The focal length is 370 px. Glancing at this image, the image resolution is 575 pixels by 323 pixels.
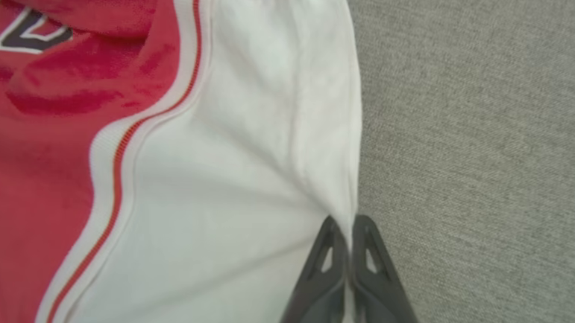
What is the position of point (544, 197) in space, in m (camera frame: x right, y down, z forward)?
(0.098, 0.013, 0.128)

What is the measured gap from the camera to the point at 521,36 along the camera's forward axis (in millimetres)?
147

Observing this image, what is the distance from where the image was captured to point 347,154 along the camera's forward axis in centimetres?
11.0

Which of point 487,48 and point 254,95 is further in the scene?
point 487,48

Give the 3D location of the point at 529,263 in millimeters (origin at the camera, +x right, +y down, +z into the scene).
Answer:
(90, 38, 123)

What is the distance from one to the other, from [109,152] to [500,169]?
0.15 m

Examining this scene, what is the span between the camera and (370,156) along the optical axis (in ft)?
0.47

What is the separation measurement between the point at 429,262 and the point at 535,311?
4.2 centimetres

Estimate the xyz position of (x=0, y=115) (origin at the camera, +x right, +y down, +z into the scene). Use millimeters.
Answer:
(-115, -18, 161)

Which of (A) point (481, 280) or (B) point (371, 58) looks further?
(B) point (371, 58)

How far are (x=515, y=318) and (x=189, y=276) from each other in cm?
11.9

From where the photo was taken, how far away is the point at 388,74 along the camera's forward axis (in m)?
0.15

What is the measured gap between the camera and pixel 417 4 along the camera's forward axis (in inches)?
6.25

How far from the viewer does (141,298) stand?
0.14 meters

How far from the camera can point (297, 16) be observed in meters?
0.12

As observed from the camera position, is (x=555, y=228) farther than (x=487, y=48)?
No

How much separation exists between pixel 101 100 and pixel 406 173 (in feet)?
0.40

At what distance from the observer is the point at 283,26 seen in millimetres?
124

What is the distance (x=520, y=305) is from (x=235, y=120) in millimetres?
122

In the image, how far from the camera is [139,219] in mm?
141

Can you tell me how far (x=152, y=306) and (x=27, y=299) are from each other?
1.94 inches
